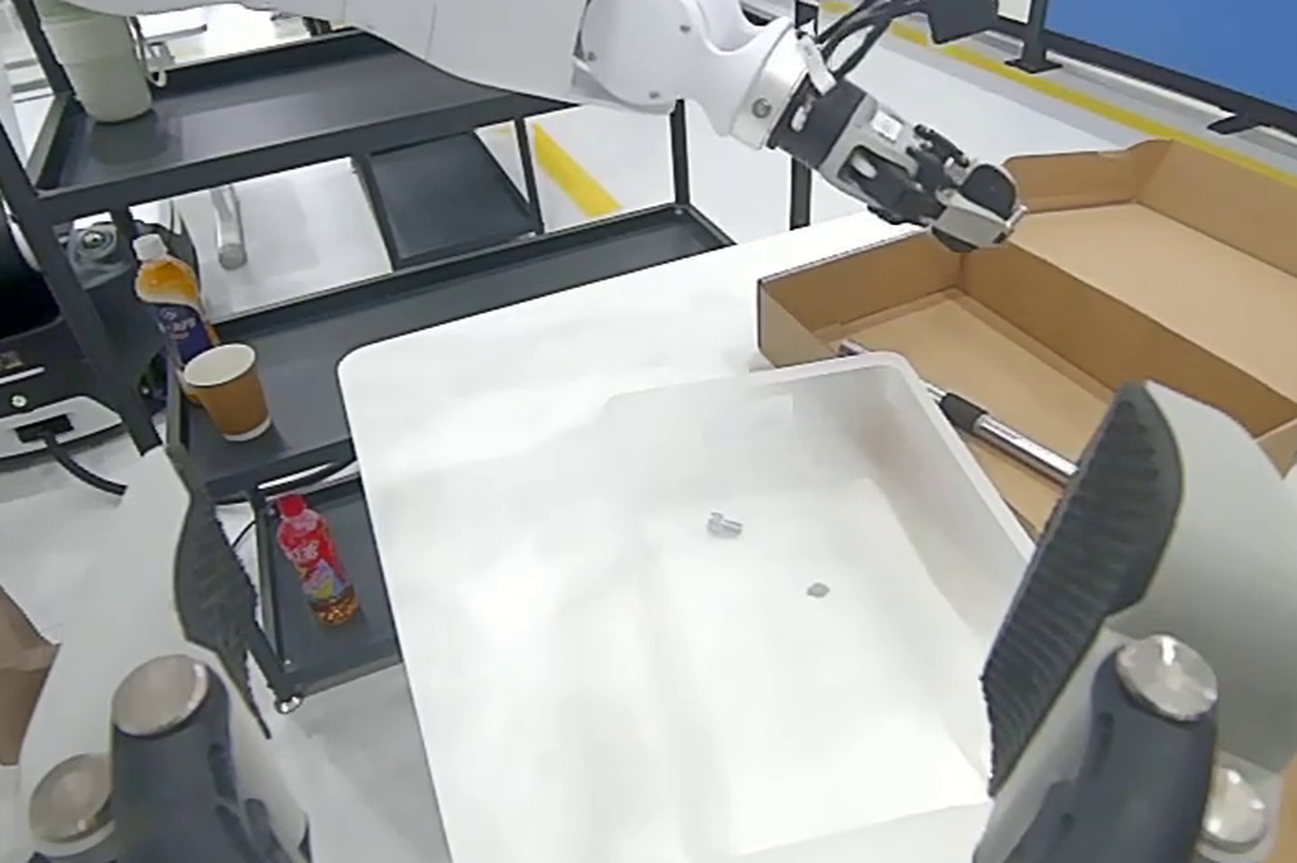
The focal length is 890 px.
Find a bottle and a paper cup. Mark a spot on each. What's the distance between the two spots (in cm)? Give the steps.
Bottle: pixel (307, 541), depth ≈ 117.1 cm
Paper cup: pixel (226, 378), depth ≈ 107.6 cm
Offset in the image plane ≈ 22.6 cm
Depth offset = 117.1 − 107.6 = 9.5 cm
Total distance = √(offset in the image plane² + depth offset²) = √(22.6² + 9.5²) = 24.5 cm
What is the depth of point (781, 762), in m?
0.429
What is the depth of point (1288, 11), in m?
2.154
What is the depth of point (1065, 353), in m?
0.680
